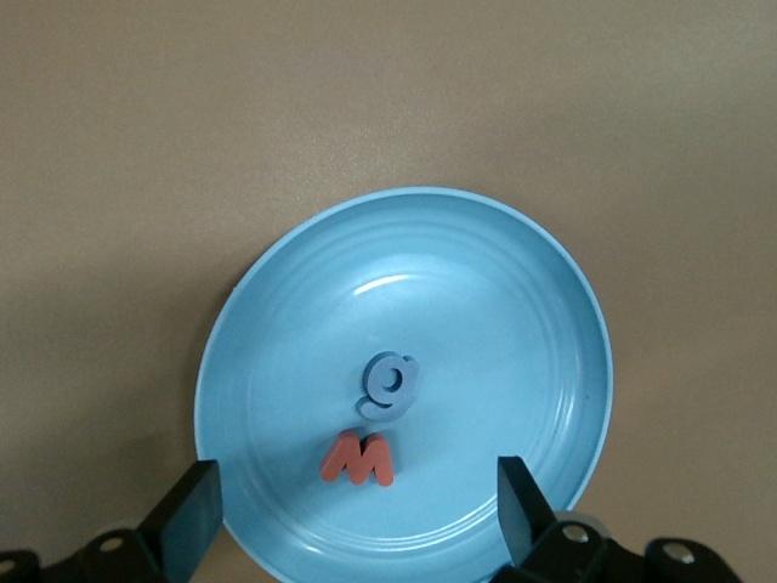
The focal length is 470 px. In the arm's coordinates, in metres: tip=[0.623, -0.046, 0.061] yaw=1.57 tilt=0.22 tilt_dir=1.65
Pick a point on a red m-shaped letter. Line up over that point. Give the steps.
Red m-shaped letter: pixel (370, 456)
Spot straight below the gripper: (338, 405)
Offset right in the image ≈ 0.014 m
Offset up in the image ≈ -0.024 m
Image right, in the arm's axes = (cos(yaw), sin(yaw)) = (cos(1.57), sin(1.57)) = (0.001, 1.000)
Image up, in the arm's axes = (-sin(yaw), cos(yaw)) = (-1.000, 0.001)
Move = offset right × image right + offset up × image up = 0.014 × (0.001, 1.000) + (-0.024) × (-1.000, 0.001) = (0.024, 0.014) m
Target = tip + move = (0.623, -0.046) + (0.024, 0.014) = (0.647, -0.032) m
Length of the move = √(0.024² + 0.014²) = 0.028 m
Lined up before the move (within 0.02 m)? 0.028 ≥ 0.02, so no
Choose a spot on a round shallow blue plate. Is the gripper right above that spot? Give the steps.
Round shallow blue plate: pixel (443, 278)
Spot straight below the gripper: (338, 405)
Offset right in the image ≈ 0.053 m
Offset up in the image ≈ 0.060 m
Image right, in the arm's axes = (cos(yaw), sin(yaw)) = (cos(1.57), sin(1.57)) = (0.001, 1.000)
Image up, in the arm's axes = (-sin(yaw), cos(yaw)) = (-1.000, 0.001)
Move = offset right × image right + offset up × image up = 0.053 × (0.001, 1.000) + 0.060 × (-1.000, 0.001) = (-0.060, 0.053) m
Target = tip + move = (0.623, -0.046) + (-0.060, 0.053) = (0.563, 0.007) m
Length of the move = √((-0.060)² + 0.053²) = 0.080 m
Lined up (within 0.02 m)? 0.080 ≥ 0.02, so no
